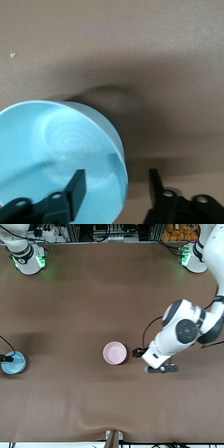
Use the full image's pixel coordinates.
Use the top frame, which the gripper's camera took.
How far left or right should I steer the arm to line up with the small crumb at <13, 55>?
9.3 cm left

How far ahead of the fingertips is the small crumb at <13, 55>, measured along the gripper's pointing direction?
approximately 1.0 cm

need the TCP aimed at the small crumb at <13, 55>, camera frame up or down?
up

